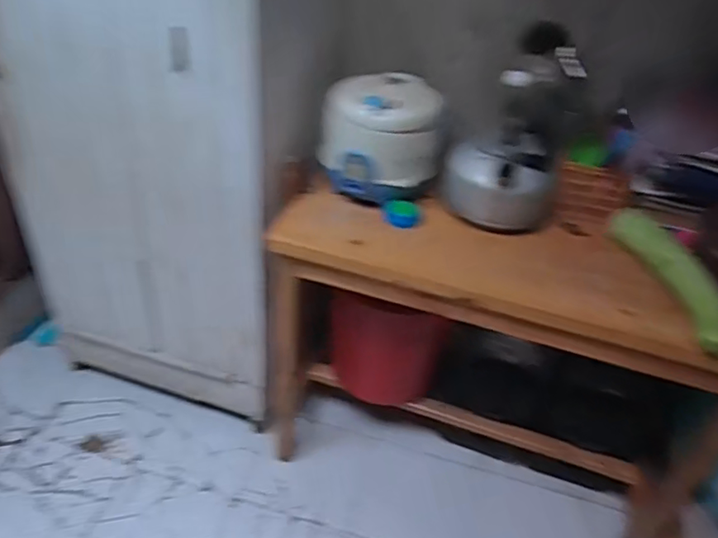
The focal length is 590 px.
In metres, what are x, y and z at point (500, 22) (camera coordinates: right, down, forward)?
(0.320, -0.558, 1.340)

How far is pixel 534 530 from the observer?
163.9 centimetres

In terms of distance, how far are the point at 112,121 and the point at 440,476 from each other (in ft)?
4.078

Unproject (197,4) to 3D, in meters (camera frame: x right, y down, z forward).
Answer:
(-0.292, -0.478, 1.069)

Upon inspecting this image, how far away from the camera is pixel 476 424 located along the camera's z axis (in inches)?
65.78

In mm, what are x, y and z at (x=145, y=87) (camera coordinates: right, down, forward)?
(-412, -349, 1140)

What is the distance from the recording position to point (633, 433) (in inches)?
59.25

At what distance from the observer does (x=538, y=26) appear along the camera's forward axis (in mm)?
1315

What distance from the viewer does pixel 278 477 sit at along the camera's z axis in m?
1.614

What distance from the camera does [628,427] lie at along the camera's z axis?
1.508m

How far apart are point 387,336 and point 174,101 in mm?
811

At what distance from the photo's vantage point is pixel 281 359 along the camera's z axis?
137.5cm

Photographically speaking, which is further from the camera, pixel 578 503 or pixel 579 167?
pixel 578 503

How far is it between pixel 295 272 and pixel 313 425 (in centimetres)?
63.6

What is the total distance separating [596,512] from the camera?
1593 mm

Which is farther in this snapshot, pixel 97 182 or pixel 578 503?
pixel 578 503

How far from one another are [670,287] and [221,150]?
3.118 feet

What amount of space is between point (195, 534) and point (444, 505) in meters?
0.673

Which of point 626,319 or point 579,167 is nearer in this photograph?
point 626,319

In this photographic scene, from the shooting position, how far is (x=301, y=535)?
4.889 feet

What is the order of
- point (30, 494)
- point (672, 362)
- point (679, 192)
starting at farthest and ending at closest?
point (30, 494) → point (679, 192) → point (672, 362)

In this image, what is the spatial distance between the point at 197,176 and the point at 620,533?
1.399 m

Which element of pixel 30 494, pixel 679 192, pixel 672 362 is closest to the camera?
pixel 672 362
